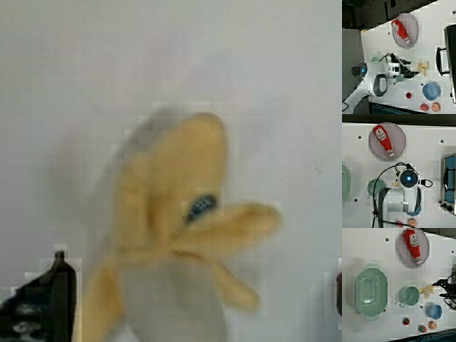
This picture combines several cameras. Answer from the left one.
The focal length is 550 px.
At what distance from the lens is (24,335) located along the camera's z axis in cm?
11.0

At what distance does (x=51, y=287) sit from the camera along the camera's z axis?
135 millimetres

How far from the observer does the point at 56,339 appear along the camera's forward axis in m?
0.110

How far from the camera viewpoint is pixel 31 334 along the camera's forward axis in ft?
0.360
